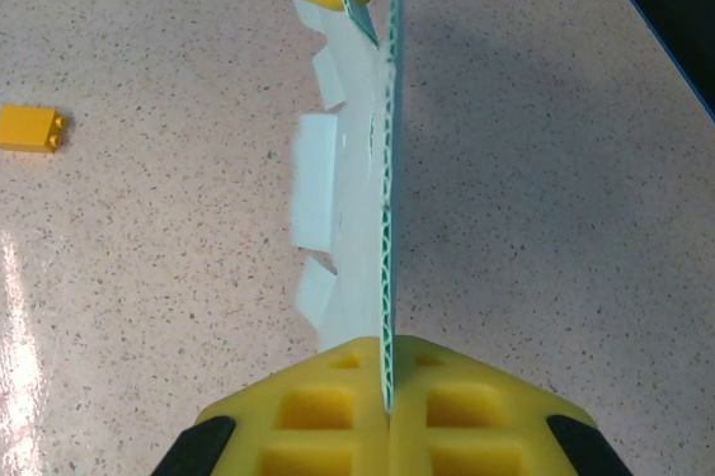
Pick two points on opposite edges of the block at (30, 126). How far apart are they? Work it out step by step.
Physical span: about 3.5 cm
Opposite edges: (28, 151), (32, 107)
Span in the image = sqrt((32 - 28)^2 + (151 - 107)^2) = 44 px
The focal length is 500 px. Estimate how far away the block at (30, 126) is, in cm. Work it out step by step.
Depth = focal length * physical span / span in the image = 500 * 3.5 / 44 = 39.8 cm
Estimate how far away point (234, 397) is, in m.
0.07
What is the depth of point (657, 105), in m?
0.49
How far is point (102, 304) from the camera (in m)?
0.35
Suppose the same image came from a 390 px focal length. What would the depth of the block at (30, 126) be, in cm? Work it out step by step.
Depth = focal length * physical span / span in the image = 390 * 3.5 / 44 = 31.0 cm
